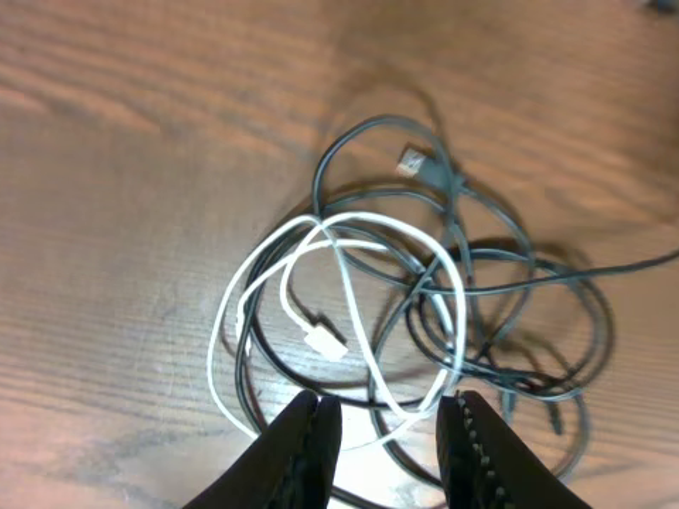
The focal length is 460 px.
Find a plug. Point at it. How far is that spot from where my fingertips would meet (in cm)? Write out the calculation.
Where the fingertips would meet: at (385, 417), depth ≈ 9.5 cm
Plug: at (321, 340), depth ≈ 29.7 cm
Ahead = object depth - fingertip depth = 29.7 - 9.5 = 20.2 cm
Right of the fingertips ≈ -4.3 cm
Down from the fingertips ≈ 2.1 cm
Straight-line distance = √(ahead² + right² + down²) = √(20.2² + (-4.3)² + 2.1²) = 20.8 cm
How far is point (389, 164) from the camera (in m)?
0.290
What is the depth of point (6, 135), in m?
0.256
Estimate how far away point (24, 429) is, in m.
0.282
